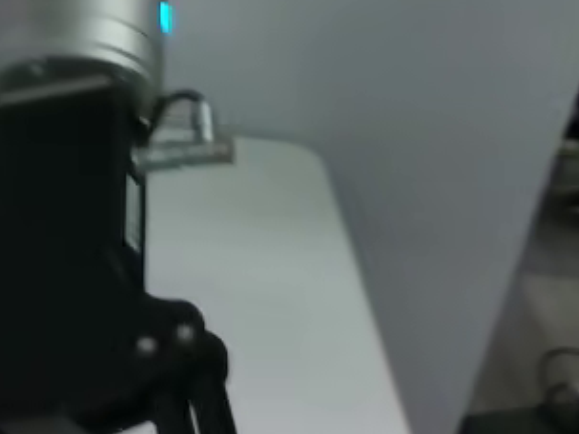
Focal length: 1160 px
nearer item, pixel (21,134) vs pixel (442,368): pixel (21,134)
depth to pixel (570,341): 90 inches
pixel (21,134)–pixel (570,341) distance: 82 inches
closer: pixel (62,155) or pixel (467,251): pixel (62,155)
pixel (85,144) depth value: 12 inches
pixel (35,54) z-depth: 12 inches
